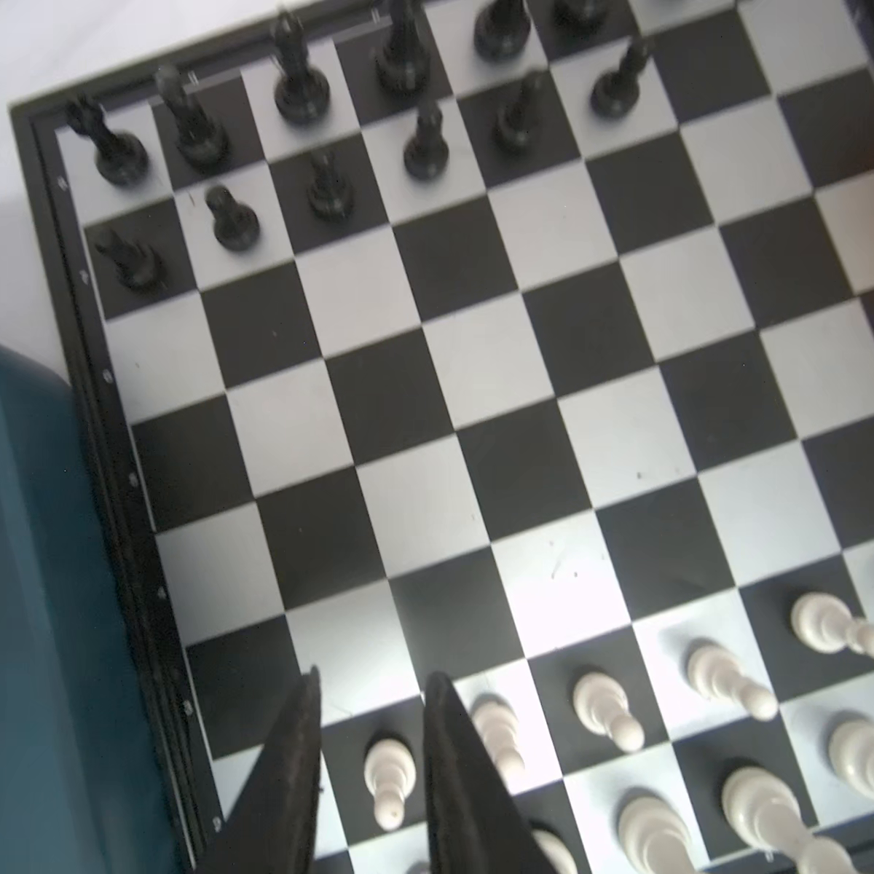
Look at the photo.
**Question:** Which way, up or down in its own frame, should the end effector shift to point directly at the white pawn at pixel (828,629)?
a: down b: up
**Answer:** a

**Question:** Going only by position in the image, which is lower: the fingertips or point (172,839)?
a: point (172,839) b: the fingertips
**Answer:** a

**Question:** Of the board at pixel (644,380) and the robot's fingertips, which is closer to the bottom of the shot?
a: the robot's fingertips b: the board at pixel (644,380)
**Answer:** a

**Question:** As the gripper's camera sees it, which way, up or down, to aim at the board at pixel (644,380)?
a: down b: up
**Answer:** b

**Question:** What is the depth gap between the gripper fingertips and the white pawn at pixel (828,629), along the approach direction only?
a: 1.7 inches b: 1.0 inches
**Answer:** a

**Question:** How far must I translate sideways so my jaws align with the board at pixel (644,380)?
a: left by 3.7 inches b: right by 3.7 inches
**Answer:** b

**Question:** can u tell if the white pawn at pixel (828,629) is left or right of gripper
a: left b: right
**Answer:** b

